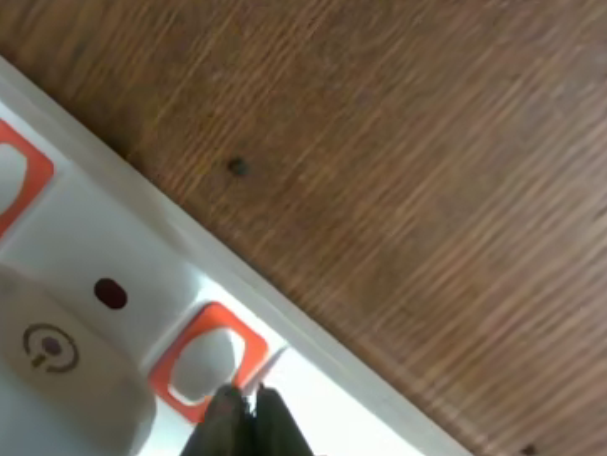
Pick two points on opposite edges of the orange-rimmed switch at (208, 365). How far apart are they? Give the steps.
Actual size ~ 2.2 cm
Endpoints: (173, 408), (243, 324)
Apparent size = sqrt((243 - 173)**2 + (408 - 324)**2) = 109 px
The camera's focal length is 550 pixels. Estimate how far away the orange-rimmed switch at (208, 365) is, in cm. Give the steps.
Depth = focal length * actual size / apparent size = 550 * 2.2 / 109 = 11.1 cm
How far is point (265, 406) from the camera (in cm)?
8.3
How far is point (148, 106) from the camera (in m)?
0.123
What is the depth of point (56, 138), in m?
0.108
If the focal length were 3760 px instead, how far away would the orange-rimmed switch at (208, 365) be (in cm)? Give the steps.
Depth = focal length * actual size / apparent size = 3760 * 2.2 / 109 = 75.9 cm
